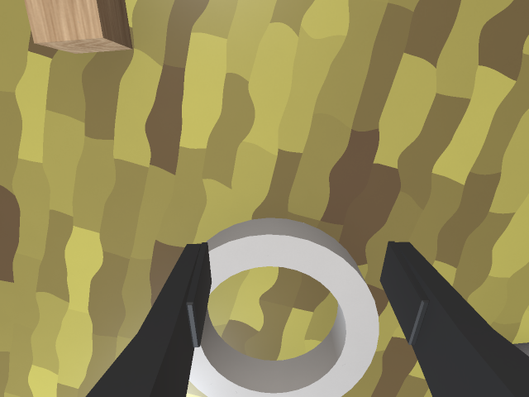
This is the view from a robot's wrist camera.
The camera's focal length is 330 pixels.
In the wrist camera image, the vertical offset of the block near <79, 25> from the gripper's pointing line is 2.9 inches up.
Lining the jaws up with the surface at <143, 312> requires a translation of 3.3 inches left and 3.1 inches down.
The roll of tape near <309, 368> lies roughly 4.1 inches from the fingertips.
The left/right gap between the gripper fingers and the surface at <524, 166> measures 4.7 inches right.
The gripper's remaining advance to be level with the surface at <521, 332> is 1.5 inches.
The side-to-side move that centers the gripper on the block near <79, 25> is 3.3 inches left.
The block near <79, 25> lies ahead of the gripper tips, along the gripper axis, by 2.2 inches.
